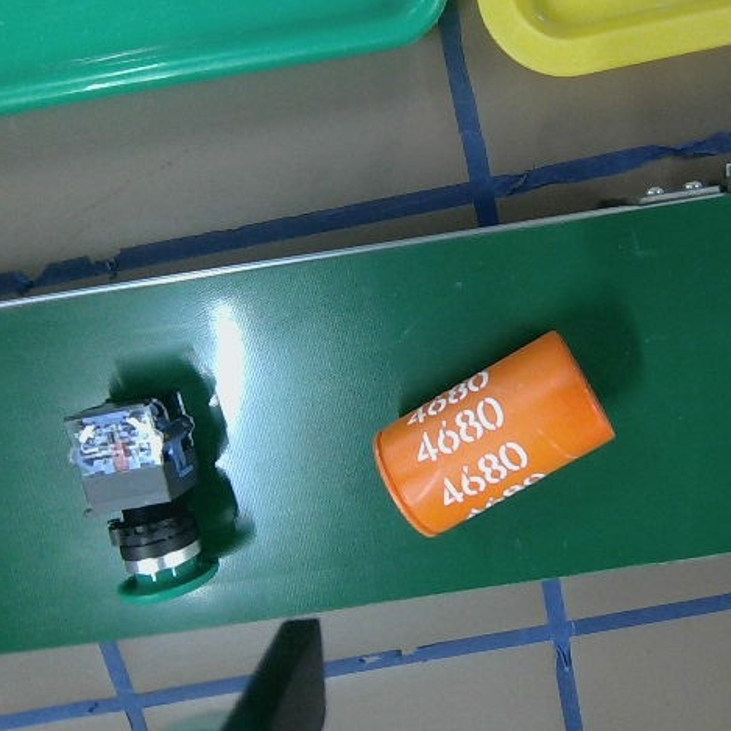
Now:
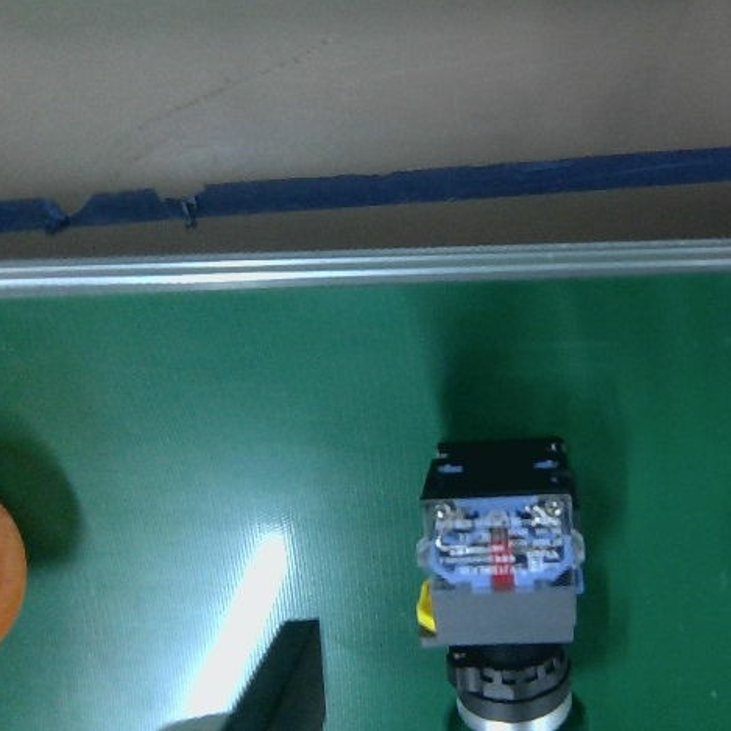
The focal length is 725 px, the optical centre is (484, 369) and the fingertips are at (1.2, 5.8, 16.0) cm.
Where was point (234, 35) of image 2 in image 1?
[129, 153]
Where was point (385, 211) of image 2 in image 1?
[240, 252]
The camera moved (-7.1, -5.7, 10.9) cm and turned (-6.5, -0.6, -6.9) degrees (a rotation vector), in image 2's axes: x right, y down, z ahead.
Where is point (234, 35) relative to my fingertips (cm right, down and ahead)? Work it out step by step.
Same point in image 1: (129, 153)
Lens distortion: small
Without the rotation = (129, 153) rotated by (6.5, 0.6, 6.9) degrees = (157, 18)
Disparity in x = 157 - 234 = -77 px
Pixels from centre = 157 - 484 = -327 px
Depth = (focal length × move right - pixels from centre × move ahead) / disparity = (725 × (-7.1) - (-327) × 10.9) / (-77) = (-5147.5 - (-3564.3)) / (-77) = -1583.2 / (-77) = 20.6 cm
Right of the camera = (x - centre x) × depth / focal length = (234 - 484) × 20.6 / 725 = -7.1 cm
Down from the camera = (y - centre y) × depth / focal length = (35 - 369) × 20.6 / 725 = -9.5 cm
From the fingertips = (right, down, depth) - fingertips = (-7.1, -9.5, 20.6) - (1.2, 5.8, 16.0) = (-8.3, -15.3, 4.6) cm
Between the fingers? no
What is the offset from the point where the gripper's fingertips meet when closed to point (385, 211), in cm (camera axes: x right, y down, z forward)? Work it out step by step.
Same point in image 1: (240, 252)
Lens distortion: small
Without the rotation = (240, 252) rotated by (6.5, 0.6, 6.9) degrees = (263, 137)
Disparity in x = 263 - 385 = -122 px
Pixels from centre = 263 - 484 = -221 px
Depth = (focal length × move right - pixels from centre × move ahead) / disparity = (725 × (-7.1) - (-221) × 10.9) / (-122) = (-5147.5 - (-2408.9)) / (-122) = -2738.6 / (-122) = 22.4 cm
Right of the camera = (x - centre x) × depth / focal length = (385 - 484) × 22.4 / 725 = -3.1 cm
Down from the camera = (y - centre y) × depth / focal length = (211 - 369) × 22.4 / 725 = -4.9 cm
From the fingertips = (right, down, depth) - fingertips = (-3.1, -4.9, 22.4) - (1.2, 5.8, 16.0) = (-4.3, -10.7, 6.4) cm
Between the fingers? no
